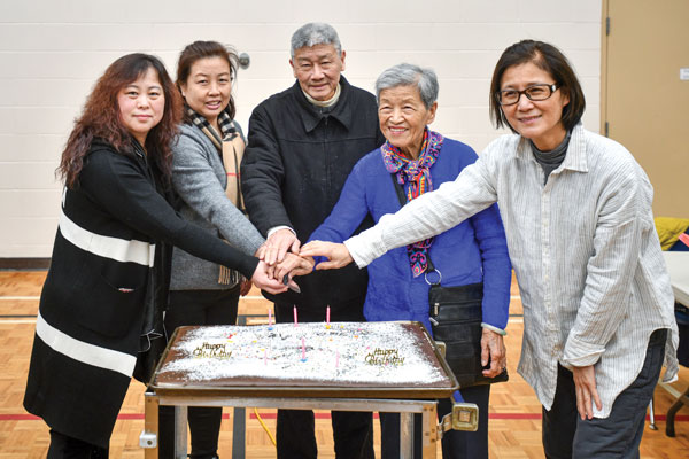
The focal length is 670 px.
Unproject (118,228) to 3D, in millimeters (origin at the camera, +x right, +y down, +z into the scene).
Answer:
(-592, -2, 1761)

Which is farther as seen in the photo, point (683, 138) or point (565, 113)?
point (683, 138)

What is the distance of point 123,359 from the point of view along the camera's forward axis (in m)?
1.79

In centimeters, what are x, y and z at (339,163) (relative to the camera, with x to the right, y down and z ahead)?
(-2, -21, 212)

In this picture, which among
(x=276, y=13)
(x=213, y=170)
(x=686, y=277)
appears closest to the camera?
(x=213, y=170)

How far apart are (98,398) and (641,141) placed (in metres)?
5.16

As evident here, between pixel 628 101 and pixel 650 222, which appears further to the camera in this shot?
pixel 628 101

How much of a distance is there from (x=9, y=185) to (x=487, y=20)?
14.1 feet

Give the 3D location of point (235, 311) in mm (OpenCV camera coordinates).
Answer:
(-382, 289, 2367)

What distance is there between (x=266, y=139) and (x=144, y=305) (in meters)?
0.66

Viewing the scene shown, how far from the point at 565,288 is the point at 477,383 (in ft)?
1.34

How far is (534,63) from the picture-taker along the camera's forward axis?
59.6 inches

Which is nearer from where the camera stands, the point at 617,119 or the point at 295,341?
the point at 295,341

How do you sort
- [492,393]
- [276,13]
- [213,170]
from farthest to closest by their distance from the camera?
[276,13] > [492,393] > [213,170]

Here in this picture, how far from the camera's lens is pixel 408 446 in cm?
162

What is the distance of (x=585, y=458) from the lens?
1.54 metres

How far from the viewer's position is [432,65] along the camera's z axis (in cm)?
570

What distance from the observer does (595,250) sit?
4.97 ft

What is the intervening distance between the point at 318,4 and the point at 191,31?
3.54 ft

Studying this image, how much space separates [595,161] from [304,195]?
3.08ft

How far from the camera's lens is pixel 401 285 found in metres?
1.83

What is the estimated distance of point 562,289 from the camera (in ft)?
5.21

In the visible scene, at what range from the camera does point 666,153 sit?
570 cm
